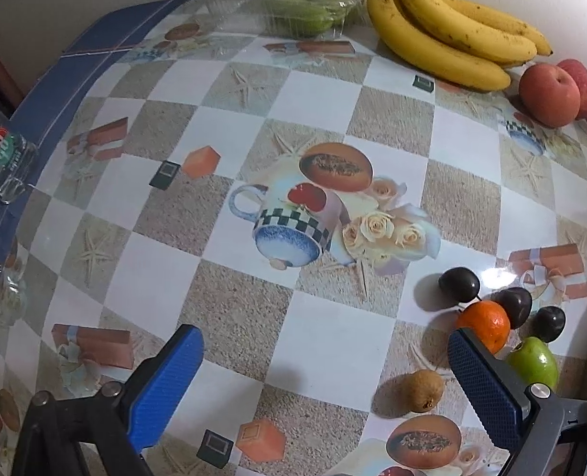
> Which object lies further away from the lens, the surface at (x=281, y=106) or the surface at (x=218, y=398)?
The farther one is the surface at (x=281, y=106).
> Please determine how far apart the surface at (x=281, y=106) and the surface at (x=91, y=211) are.
roughly 185 millimetres
> Determine whether the surface at (x=358, y=227) or the surface at (x=136, y=127) is closer to the camera.
That would be the surface at (x=358, y=227).
> In terms of distance to the camera, which is greater: the surface at (x=278, y=29) or the surface at (x=442, y=101)?
The surface at (x=278, y=29) is the more distant one.
> Does the surface at (x=91, y=211) lie beyond 400 millimetres of the camera? (Y/N)
N
> Give an estimate of the distance between the surface at (x=358, y=227) and the surface at (x=278, y=29).
248 millimetres or so.
> The surface at (x=136, y=127) and the surface at (x=218, y=398): distance?
Around 236 millimetres.
